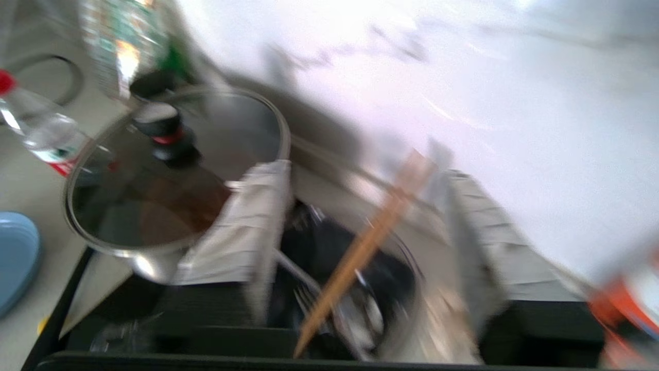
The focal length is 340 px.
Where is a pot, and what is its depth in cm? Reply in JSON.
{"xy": [145, 199], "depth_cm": 38.0}
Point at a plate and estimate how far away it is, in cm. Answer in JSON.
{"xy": [19, 232], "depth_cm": 47.2}
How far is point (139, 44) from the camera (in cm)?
51.5
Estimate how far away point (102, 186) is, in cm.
38.8
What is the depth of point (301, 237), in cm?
39.8
